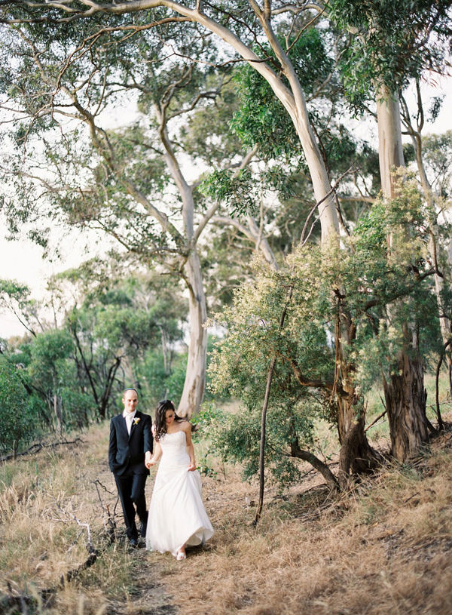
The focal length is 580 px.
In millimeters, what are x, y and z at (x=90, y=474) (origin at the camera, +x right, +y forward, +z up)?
(-2668, 11406, -3285)

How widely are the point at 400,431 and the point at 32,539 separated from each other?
4391mm

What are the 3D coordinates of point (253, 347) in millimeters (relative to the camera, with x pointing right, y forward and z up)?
(319, 6699, -463)

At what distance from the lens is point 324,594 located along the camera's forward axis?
14.7ft

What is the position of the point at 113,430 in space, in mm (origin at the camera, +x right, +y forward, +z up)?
(-1370, 7031, -1494)

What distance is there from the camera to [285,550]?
18.3 ft

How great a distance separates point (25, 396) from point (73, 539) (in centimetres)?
1027

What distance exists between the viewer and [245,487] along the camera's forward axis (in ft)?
29.8

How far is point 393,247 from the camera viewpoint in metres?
6.50

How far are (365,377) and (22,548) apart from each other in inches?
159

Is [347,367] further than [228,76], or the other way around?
[228,76]

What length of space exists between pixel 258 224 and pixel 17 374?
35.6 ft

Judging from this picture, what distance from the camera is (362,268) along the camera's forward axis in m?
6.25

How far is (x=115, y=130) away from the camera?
59.5 ft

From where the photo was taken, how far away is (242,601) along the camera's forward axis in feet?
15.5

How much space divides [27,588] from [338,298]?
13.3 feet

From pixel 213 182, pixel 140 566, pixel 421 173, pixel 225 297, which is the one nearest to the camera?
pixel 140 566

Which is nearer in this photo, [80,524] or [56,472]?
[80,524]

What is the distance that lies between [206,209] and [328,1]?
36.1 feet

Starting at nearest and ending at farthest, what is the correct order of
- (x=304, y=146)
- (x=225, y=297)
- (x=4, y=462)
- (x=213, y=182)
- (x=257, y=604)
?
(x=257, y=604), (x=304, y=146), (x=213, y=182), (x=4, y=462), (x=225, y=297)

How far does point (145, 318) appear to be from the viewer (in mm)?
26859

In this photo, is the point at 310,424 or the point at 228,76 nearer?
the point at 310,424

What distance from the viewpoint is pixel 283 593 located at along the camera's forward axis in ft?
15.3
